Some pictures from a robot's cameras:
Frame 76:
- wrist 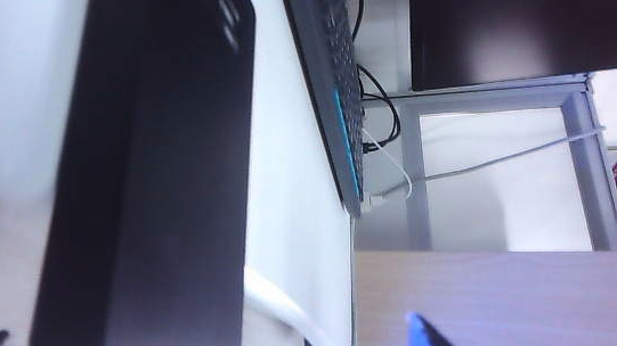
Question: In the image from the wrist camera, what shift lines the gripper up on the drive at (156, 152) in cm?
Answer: left by 1.2 centimetres / up by 2.4 centimetres

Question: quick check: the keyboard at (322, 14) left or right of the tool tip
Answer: right

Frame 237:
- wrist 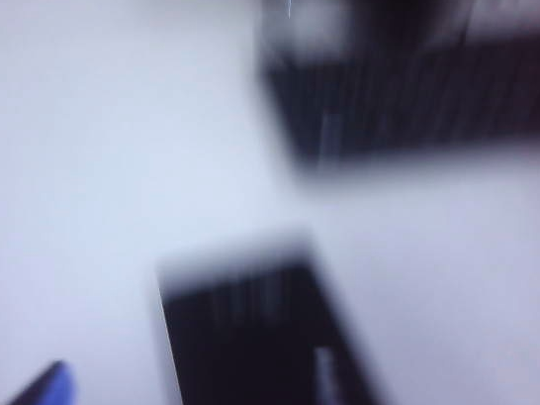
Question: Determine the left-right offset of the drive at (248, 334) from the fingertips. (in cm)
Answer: right by 1.4 centimetres

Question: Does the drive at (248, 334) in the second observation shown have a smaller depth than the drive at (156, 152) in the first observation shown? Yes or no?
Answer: no

